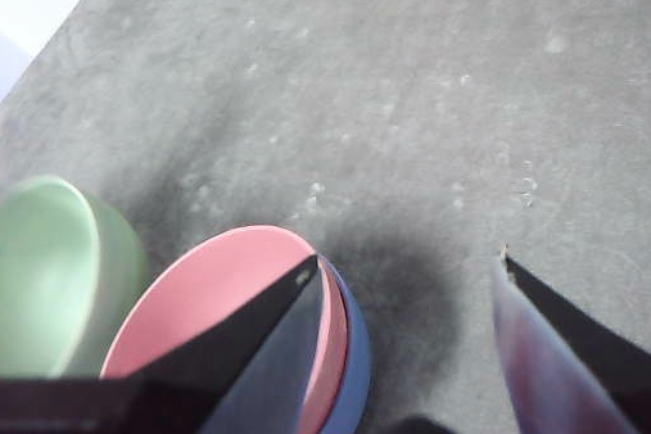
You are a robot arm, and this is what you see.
Would turning the camera to the right make the green bowl seen at 45,276 drift toward the edge of the frame? Format: JSON
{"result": "yes"}
Suppose a robot drags the green bowl seen at 45,276 a little to the right. Relative to the image, is that away from the centre or toward the centre? Format: JSON
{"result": "toward the centre"}
